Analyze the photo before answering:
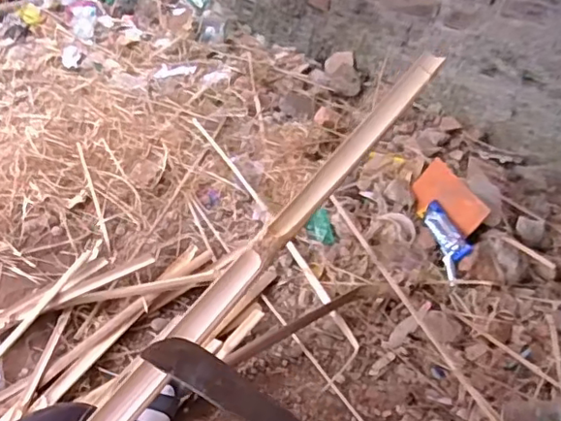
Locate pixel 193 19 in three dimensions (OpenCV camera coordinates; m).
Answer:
(-0.307, -0.615, 1.995)

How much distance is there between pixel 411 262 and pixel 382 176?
26.6 cm

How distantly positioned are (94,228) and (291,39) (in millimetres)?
984

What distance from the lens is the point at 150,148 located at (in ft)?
4.606

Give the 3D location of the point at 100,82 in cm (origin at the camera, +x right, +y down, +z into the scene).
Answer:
(-52.0, -35.1, 162.9)

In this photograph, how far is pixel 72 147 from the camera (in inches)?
53.28

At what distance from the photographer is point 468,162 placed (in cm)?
154.2

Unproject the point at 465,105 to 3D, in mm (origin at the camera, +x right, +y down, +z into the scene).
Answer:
(470, -255, 1628)

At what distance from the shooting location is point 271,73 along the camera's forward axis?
1.759 meters

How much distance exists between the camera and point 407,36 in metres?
1.709

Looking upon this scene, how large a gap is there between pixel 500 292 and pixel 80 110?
44.03 inches

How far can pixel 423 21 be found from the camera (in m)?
1.664

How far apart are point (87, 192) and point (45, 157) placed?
5.72 inches

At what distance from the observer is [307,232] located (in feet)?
4.053

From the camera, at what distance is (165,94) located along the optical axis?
158.7 centimetres

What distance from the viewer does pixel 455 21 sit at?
1.593 meters

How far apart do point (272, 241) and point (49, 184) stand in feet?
3.176
